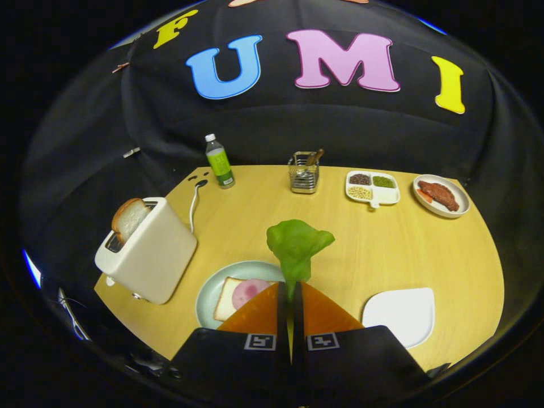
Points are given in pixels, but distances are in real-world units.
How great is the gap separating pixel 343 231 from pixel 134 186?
1.025 meters

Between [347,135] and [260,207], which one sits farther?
[347,135]

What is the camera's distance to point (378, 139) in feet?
1.837

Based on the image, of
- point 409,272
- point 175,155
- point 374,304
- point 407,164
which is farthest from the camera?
point 175,155

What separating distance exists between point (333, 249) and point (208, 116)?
74.7 cm

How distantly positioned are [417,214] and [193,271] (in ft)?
1.905

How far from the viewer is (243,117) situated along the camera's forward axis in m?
0.654

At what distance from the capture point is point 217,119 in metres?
0.688

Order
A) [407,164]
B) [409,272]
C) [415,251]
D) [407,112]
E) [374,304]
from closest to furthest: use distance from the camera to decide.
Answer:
[374,304]
[409,272]
[415,251]
[407,112]
[407,164]

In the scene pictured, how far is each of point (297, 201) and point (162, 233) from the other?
0.359 m

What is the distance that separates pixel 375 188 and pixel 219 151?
1.633ft

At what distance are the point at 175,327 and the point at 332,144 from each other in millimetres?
786

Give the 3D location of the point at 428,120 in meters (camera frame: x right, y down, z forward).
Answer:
(0.551, -0.366, 0.423)

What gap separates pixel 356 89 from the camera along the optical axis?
45.8cm

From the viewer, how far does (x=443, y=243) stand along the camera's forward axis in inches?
11.20

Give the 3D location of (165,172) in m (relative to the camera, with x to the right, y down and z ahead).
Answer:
(-0.620, -0.212, 0.941)

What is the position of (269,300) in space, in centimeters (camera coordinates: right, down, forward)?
(-0.3, 7.5, 11.0)

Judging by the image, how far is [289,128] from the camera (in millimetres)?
643

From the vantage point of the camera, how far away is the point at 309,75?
1.544ft

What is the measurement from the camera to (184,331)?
0.244 metres

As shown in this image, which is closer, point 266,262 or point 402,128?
point 266,262

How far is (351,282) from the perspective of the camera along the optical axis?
0.941 ft
